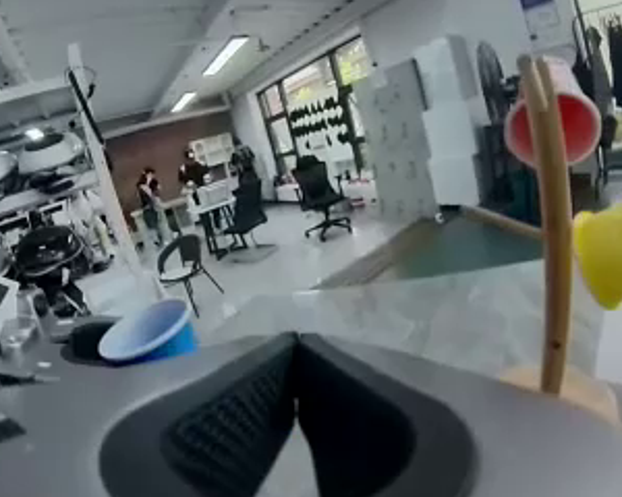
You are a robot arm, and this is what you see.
**Question:** Estimate the camera's range to the mug tree @ column 546, row 228. [m] Number only.
**Answer:** 0.19

**Question:** Point column 506, row 23 is how far from the camera (m)? Number only.
**Answer:** 2.12

**Question:** Camera distance of point column 413, row 148 (m)? Number only.
**Answer:** 3.12

**Question:** Is the separation between point column 486, row 123 and the camera under 5 m?
**Answer:** yes

**Question:** Tell me the distance from the camera to point column 459, row 34. [m] Number only.
**Answer:** 2.49

**Question:** Please tell me the depth of point column 465, row 117 as seen from the camera. [m] Number only.
**Answer:** 2.50

**Question:** Can you measure the mug tree @ column 546, row 228 to point column 413, row 148 (m)? Number only.
**Answer:** 3.25

**Question:** How far does the camera sit from point column 349, row 102 (m)? Number only.
**Answer:** 4.16

